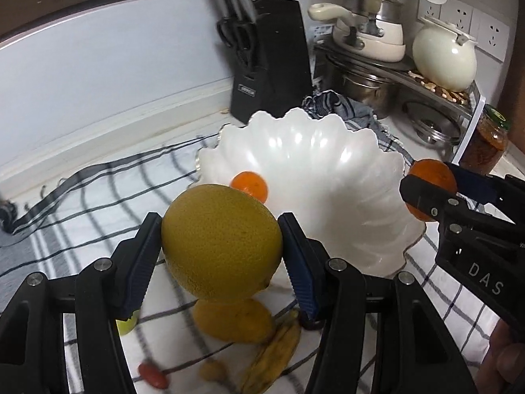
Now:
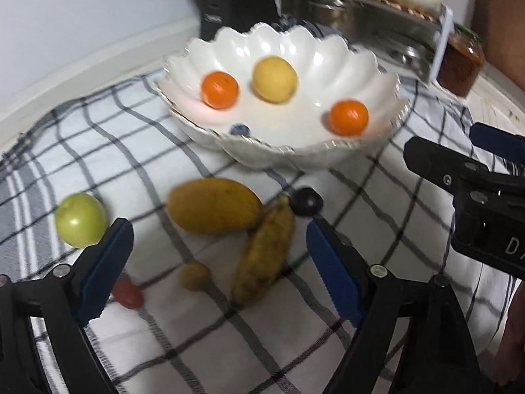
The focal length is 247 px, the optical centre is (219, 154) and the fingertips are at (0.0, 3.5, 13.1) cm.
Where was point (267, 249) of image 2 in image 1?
[274, 360]
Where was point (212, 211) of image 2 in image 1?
[233, 328]
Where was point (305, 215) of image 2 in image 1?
[310, 329]
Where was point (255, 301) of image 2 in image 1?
out of view
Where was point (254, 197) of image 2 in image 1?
[269, 318]
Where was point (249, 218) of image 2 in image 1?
[263, 336]
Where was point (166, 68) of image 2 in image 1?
[197, 160]
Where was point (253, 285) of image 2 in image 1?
[259, 387]
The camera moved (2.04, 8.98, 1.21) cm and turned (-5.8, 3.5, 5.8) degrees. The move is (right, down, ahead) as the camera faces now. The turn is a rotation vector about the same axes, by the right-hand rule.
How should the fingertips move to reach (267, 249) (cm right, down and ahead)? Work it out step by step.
In image 1: (274, 360)
Lens distortion: too large to triangulate
Depth by eye ≈ 16.0 cm
Right of the camera ≈ 3.4 cm
Down from the camera ≈ 6.6 cm
From the fingertips = (right, down, depth) - fingertips = (3.4, 6.6, 16.0) - (0.0, 3.5, 13.1) = (3.4, 3.1, 2.9) cm
Would the fingertips close on that exact spot? no
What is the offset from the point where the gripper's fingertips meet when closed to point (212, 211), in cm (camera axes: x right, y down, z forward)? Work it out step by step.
In image 1: (233, 328)
Lens distortion: too large to triangulate
Depth by eye ≈ 17.6 cm
Right of the camera = (x - centre x) * depth / focal length = (212 - 219) * 17.6 / 247 = -0.5 cm
Down from the camera = (y - centre y) * depth / focal length = (211 - 154) * 17.6 / 247 = 4.1 cm
From the fingertips = (right, down, depth) - fingertips = (-0.5, 4.1, 17.6) - (0.0, 3.5, 13.1) = (-0.5, 0.6, 4.5) cm
Would the fingertips close on that exact spot? no
